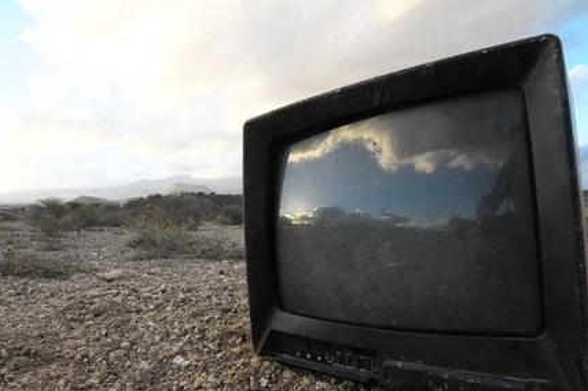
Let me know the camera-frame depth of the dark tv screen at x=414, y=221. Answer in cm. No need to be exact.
~46 centimeters.
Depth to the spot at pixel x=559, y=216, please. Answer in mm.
~377 millimeters.
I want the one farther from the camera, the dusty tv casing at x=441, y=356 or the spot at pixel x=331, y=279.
The spot at pixel x=331, y=279.
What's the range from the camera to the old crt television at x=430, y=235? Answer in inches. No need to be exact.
~18 inches.
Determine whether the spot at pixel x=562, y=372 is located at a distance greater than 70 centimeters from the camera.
No.
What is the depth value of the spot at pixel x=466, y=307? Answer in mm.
~437 millimeters.
